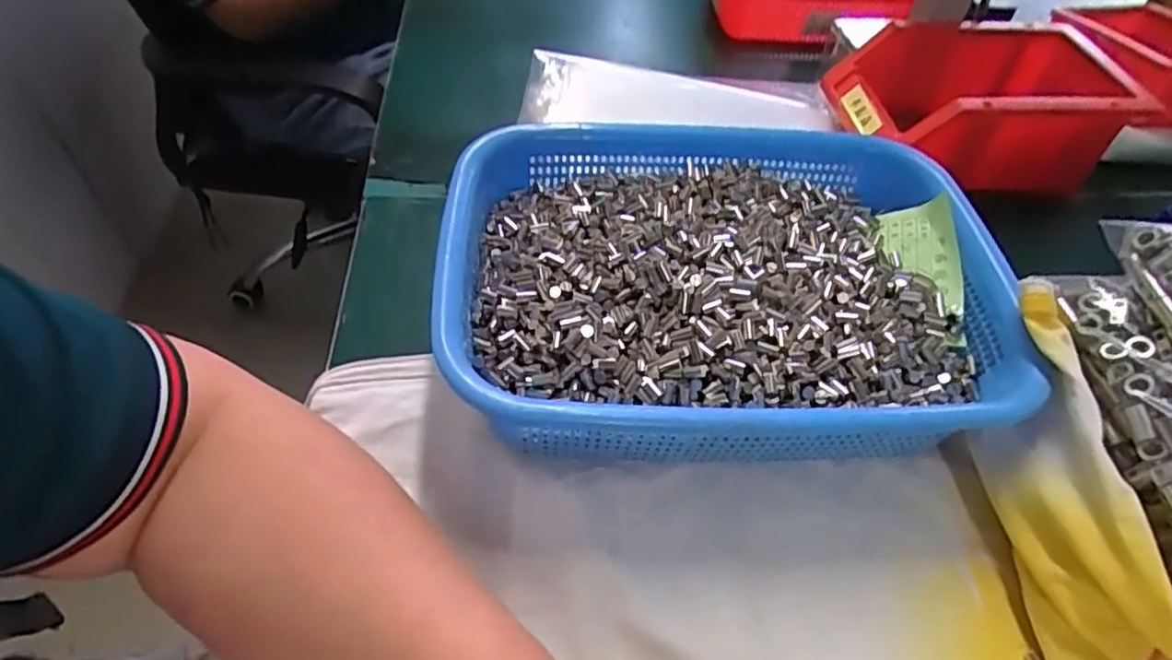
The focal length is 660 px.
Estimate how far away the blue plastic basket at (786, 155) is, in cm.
36.3
